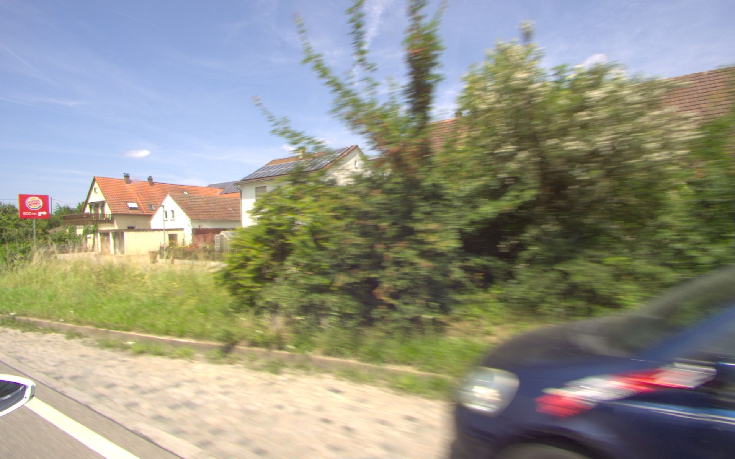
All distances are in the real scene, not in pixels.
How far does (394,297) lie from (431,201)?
1.30 meters

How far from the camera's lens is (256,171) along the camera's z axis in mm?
36961

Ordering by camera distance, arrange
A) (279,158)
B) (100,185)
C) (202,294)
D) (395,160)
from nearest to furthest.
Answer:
(395,160), (202,294), (279,158), (100,185)

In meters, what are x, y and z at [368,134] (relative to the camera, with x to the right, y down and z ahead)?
(0.01, -0.97, 3.69)

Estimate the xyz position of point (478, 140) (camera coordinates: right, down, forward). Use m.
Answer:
(1.54, -1.29, 5.24)

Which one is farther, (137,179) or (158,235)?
(137,179)

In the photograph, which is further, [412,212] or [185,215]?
[185,215]

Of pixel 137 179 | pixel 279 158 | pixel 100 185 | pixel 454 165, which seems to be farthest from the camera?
pixel 137 179

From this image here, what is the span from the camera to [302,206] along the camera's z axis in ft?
17.7

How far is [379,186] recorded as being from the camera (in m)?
5.14

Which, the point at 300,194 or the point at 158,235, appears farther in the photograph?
the point at 158,235

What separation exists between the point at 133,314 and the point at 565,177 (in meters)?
6.94

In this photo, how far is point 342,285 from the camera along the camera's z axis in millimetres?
4443

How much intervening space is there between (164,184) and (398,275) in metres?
61.1

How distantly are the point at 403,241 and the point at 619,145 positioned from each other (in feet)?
9.94

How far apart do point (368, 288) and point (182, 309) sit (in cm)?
336

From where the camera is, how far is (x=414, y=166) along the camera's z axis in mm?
4400

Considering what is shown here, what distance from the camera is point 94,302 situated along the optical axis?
703 centimetres

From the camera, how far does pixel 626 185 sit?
5495 millimetres

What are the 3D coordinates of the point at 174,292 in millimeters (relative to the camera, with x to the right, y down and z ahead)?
(-3566, 994, 6921)

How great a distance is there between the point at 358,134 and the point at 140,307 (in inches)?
206

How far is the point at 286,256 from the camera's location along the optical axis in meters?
5.79

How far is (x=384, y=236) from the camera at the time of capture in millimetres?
4689
